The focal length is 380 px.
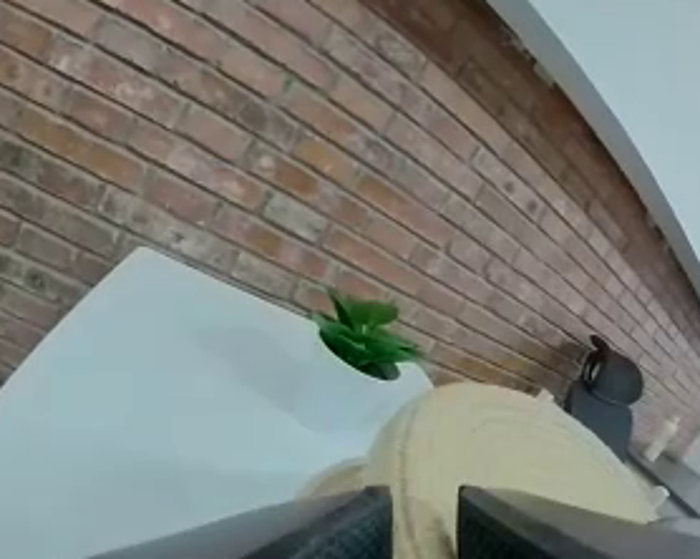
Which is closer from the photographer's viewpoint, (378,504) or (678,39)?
(378,504)

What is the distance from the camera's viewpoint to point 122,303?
45.5 cm

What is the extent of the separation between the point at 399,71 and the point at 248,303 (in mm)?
494

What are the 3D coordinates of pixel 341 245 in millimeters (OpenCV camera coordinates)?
(-18, -65, 733)

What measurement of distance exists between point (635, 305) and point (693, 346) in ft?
2.283

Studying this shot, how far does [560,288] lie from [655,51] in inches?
25.04

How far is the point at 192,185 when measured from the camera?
629mm

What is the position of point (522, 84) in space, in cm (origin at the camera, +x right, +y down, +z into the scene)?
(35.1, -42.2, 70.5)

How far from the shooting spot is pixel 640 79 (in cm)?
61.3

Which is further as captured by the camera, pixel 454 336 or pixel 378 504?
pixel 454 336

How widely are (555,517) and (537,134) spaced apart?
857 mm

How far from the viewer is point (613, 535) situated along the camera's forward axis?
0.064 metres

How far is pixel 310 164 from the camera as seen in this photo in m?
0.668

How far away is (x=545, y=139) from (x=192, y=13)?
73.5 centimetres

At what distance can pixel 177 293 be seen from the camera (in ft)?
1.829

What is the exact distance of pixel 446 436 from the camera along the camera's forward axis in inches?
5.22

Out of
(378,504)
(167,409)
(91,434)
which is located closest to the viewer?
(378,504)

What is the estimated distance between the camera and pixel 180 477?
279mm

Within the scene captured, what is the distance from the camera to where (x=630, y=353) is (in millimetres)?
1142

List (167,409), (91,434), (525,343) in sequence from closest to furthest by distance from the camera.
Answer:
1. (91,434)
2. (167,409)
3. (525,343)

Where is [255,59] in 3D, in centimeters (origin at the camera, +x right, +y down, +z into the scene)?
(-16.3, -35.9, 58.5)

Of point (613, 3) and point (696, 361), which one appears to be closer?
point (613, 3)

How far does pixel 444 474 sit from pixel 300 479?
10.52 inches
